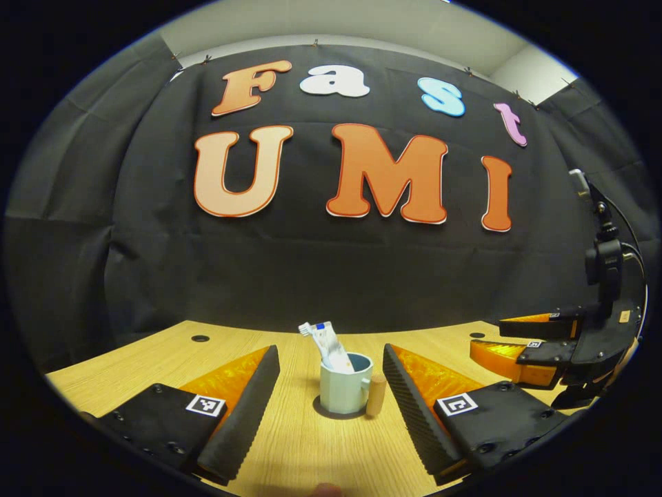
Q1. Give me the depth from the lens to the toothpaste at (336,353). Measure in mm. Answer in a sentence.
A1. It's 296mm away.

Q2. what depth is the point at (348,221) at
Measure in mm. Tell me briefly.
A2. Maybe 626mm.

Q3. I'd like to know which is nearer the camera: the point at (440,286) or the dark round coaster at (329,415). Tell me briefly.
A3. Closer: the dark round coaster at (329,415)

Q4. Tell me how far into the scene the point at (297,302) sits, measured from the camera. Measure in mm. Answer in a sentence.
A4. The camera is 643mm from the point at (297,302).

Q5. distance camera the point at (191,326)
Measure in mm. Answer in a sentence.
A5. It's 591mm away.

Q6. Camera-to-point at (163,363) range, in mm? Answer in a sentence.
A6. Its depth is about 333mm.

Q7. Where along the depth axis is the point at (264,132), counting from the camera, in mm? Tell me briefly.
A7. Maybe 568mm.

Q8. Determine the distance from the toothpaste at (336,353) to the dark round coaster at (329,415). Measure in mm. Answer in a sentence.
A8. That's roughly 139mm.

